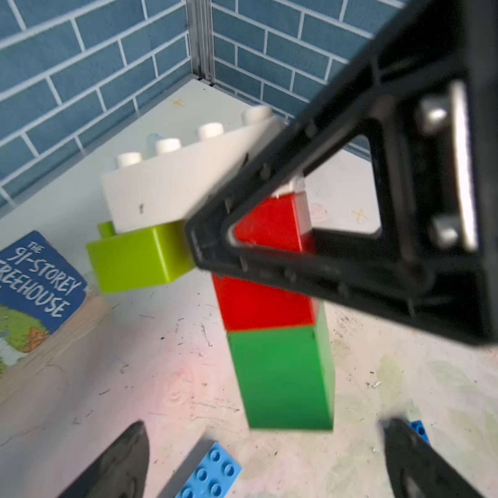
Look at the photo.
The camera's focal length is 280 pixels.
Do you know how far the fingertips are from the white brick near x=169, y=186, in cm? 8.3
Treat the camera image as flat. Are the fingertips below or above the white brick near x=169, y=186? below
